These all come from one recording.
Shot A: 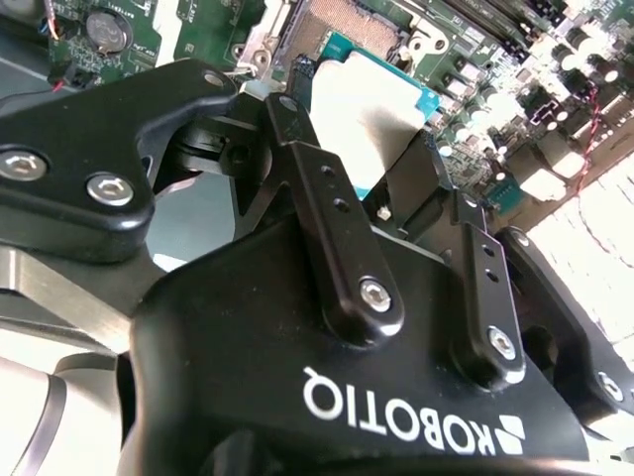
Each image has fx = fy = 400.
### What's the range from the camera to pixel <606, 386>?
about 79mm

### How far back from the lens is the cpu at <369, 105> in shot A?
about 126mm

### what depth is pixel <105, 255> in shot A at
about 60mm

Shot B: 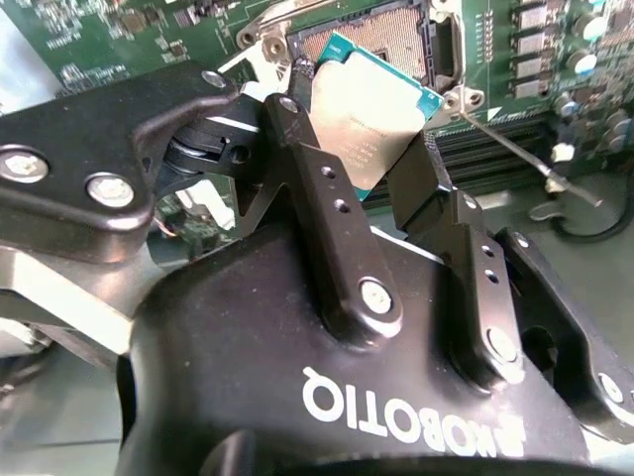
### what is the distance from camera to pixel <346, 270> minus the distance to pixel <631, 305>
about -107mm

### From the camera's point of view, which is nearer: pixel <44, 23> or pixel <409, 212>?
pixel <409, 212>

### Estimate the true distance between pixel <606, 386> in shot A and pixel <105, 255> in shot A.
about 98mm

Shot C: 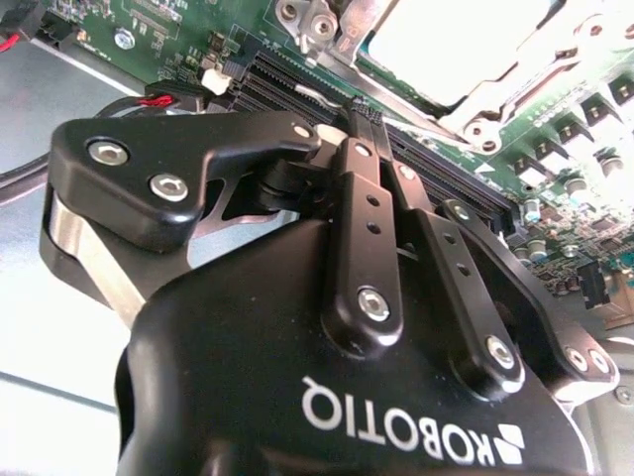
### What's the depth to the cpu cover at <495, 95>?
about 138mm

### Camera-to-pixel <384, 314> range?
about 63mm

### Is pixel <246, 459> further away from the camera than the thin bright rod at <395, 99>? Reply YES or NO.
NO

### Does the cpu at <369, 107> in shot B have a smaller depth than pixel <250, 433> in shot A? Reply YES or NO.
NO

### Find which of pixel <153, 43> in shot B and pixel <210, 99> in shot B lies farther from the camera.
pixel <153, 43> in shot B

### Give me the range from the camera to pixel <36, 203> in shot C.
about 130mm

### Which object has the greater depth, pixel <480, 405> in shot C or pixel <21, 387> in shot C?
pixel <21, 387> in shot C

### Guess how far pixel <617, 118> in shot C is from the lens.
about 136mm

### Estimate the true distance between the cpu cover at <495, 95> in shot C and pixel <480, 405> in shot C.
about 114mm

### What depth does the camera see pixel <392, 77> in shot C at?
about 144mm

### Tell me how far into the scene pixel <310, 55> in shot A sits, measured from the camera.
about 215mm

